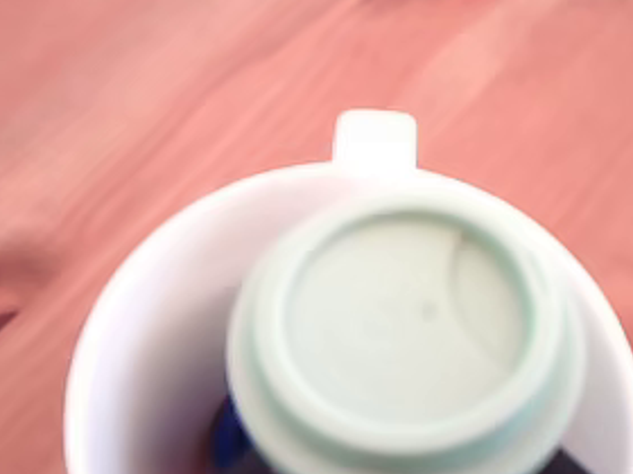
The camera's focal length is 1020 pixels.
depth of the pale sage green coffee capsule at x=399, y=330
Approximately 3.9 in
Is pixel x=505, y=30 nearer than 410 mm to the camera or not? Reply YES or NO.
YES
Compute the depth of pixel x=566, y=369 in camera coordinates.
Approximately 3.9 in
